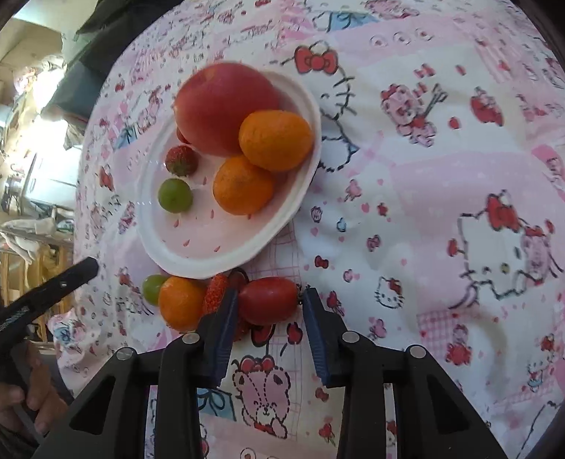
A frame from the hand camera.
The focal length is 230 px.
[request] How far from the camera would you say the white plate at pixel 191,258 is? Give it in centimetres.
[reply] Approx. 17.0 cm.
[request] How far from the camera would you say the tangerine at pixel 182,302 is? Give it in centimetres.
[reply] Approx. 14.4 cm.
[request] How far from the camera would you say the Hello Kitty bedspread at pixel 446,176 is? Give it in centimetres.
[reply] Approx. 10.0 cm.
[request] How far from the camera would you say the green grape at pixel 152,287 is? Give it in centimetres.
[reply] Approx. 16.7 cm.
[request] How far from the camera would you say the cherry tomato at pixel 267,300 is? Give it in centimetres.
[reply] Approx. 12.6 cm.
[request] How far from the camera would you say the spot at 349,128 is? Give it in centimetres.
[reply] Approx. 14.2 cm.
